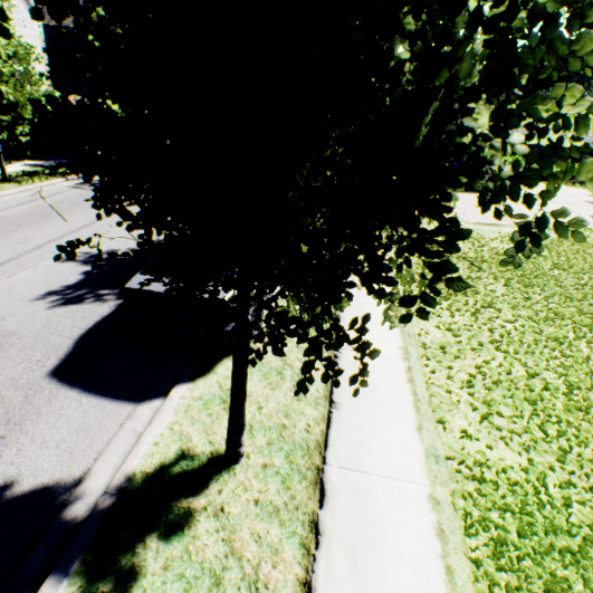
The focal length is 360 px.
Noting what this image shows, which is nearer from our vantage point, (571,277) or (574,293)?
(574,293)

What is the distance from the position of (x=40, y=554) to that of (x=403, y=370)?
486 centimetres

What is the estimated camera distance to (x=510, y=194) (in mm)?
990

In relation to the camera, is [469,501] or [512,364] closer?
[469,501]

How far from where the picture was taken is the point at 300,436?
4.41 meters

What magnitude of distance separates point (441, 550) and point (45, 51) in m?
4.75

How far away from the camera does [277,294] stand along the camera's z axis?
3.36 metres

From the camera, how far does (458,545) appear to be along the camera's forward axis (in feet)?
11.6

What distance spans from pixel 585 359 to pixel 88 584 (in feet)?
26.2

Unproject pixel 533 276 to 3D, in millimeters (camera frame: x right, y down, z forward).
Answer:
(6392, -556, 9656)

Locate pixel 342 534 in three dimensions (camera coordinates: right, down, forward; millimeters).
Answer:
(440, 2273, 3483)

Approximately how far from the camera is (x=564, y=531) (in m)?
3.80

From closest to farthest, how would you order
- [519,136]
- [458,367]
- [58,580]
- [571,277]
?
[519,136]
[58,580]
[458,367]
[571,277]

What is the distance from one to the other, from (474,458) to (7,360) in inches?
253

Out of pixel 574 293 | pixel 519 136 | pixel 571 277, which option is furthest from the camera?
pixel 571 277

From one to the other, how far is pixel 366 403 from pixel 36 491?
3874 millimetres

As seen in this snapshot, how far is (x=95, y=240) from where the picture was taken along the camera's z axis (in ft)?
29.7

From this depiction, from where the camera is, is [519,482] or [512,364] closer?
[519,482]

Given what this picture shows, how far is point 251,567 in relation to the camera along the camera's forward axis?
3.15 meters

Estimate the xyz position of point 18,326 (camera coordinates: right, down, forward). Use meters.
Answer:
(-4.47, 0.48, 5.74)

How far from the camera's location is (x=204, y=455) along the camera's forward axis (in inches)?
159

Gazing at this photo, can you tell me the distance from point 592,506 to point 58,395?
651cm

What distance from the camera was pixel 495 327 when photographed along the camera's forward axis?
741 centimetres
